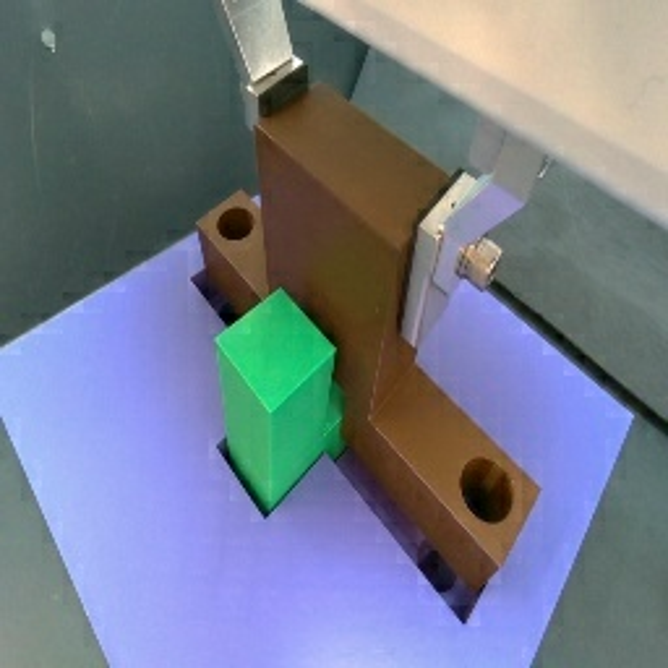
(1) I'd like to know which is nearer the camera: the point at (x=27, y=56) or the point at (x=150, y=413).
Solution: The point at (x=150, y=413)
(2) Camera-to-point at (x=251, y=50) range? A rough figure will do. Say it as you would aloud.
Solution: Five inches
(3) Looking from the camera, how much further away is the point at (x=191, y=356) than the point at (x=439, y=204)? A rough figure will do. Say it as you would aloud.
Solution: Four inches
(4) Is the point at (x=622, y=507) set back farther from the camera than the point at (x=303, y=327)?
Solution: Yes
